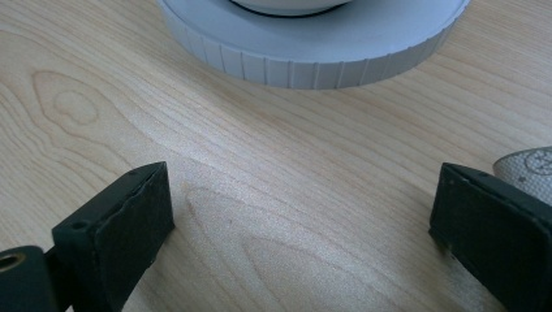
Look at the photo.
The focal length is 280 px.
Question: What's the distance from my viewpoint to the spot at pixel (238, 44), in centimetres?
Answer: 11.7 centimetres

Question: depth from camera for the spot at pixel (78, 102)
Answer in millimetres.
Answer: 122 millimetres

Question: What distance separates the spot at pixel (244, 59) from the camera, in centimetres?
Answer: 11.7 centimetres

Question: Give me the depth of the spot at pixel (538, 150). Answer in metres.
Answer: 0.085 metres

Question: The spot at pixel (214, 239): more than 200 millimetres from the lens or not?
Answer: no

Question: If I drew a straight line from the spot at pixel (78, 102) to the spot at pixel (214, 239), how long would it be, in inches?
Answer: 3.4 inches

